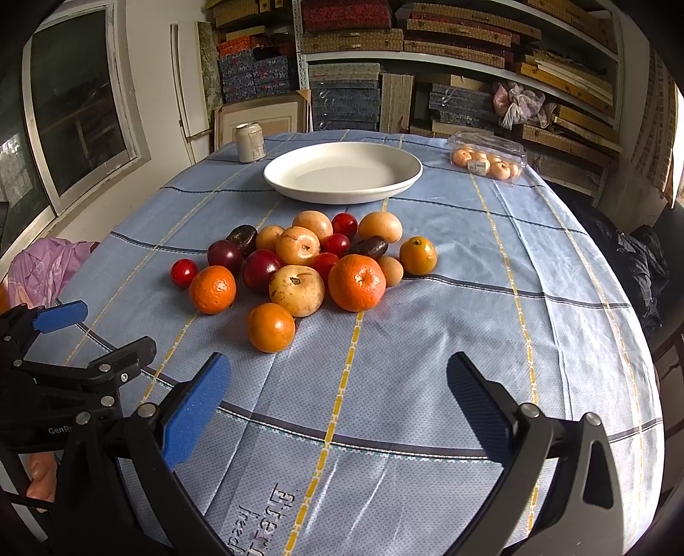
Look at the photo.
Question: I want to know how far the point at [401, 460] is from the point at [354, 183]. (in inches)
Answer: About 15.0 inches.

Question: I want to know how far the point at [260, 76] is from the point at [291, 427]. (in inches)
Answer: About 71.3 inches.

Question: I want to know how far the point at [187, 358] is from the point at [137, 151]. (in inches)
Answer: About 60.4 inches.

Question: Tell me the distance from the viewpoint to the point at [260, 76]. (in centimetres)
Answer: About 122.6 centimetres.

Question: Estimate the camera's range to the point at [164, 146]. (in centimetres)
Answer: About 113.2 centimetres.

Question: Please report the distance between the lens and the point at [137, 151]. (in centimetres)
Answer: About 102.9 centimetres.

